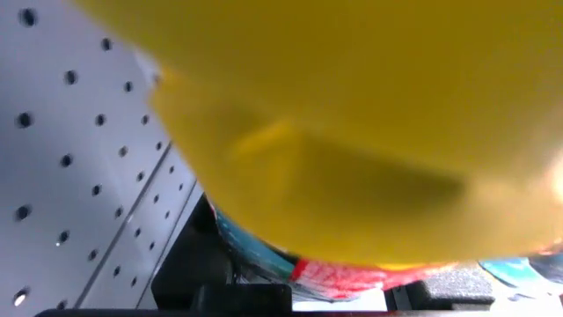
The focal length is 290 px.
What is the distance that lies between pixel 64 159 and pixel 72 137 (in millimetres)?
10

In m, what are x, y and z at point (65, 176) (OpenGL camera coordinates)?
(-0.095, -0.006, -0.127)

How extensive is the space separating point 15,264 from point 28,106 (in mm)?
61

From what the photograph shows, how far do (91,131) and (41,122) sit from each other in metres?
0.024

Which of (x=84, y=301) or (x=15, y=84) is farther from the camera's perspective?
(x=84, y=301)

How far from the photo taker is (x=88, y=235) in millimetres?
146

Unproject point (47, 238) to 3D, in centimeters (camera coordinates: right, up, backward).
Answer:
(-10.0, -3.3, -12.3)

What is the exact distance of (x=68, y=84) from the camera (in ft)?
0.398

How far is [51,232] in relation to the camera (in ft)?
0.408

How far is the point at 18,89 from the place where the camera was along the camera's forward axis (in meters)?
0.103

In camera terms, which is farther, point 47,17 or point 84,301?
point 84,301

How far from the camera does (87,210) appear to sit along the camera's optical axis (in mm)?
143

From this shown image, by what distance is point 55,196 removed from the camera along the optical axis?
124mm

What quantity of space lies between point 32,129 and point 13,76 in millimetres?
19

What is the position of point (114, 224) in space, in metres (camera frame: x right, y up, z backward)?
(-0.095, -0.036, -0.164)

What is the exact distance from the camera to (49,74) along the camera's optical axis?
11.2 centimetres

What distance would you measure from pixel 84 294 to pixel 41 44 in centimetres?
12.1

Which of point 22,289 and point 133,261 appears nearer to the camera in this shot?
point 22,289

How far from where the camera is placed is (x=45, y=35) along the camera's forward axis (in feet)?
0.356

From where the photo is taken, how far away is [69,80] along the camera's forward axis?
122mm
